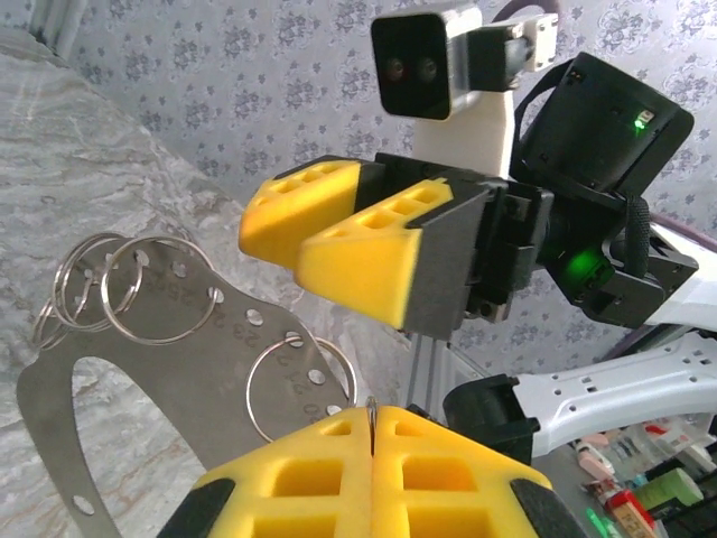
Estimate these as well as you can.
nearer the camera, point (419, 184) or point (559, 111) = point (419, 184)
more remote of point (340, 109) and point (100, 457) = point (340, 109)
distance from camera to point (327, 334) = 0.561 m
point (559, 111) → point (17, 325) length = 0.394 m
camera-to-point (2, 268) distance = 0.350 m
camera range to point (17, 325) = 0.327 m
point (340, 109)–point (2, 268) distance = 0.461 m
